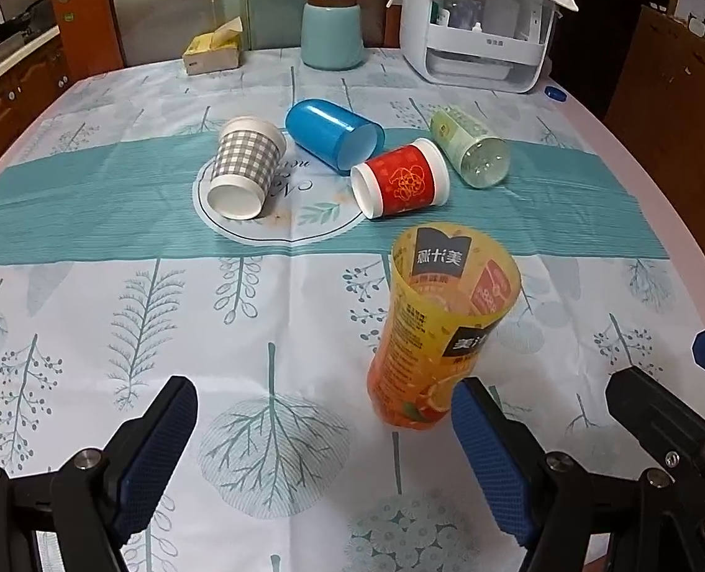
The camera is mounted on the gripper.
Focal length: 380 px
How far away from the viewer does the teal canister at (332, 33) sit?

Around 543 millimeters.

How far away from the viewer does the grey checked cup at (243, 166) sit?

Around 321 millimeters.

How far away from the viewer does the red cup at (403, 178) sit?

Around 331 millimeters.

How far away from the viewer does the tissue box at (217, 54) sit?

Around 567 millimeters.

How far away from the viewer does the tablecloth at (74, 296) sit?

Around 284 millimeters.

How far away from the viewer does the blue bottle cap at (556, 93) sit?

Around 638 millimeters.

